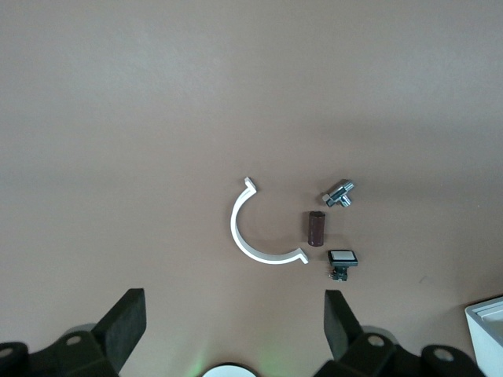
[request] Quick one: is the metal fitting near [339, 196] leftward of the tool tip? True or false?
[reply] False.
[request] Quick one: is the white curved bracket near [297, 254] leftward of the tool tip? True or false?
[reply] False.
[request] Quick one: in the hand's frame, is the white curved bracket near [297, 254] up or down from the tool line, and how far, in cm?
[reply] Down 9.5 centimetres.
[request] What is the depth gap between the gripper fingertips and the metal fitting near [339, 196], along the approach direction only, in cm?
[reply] 38.4 centimetres.
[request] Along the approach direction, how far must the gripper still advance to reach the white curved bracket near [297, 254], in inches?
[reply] 16.2 inches.
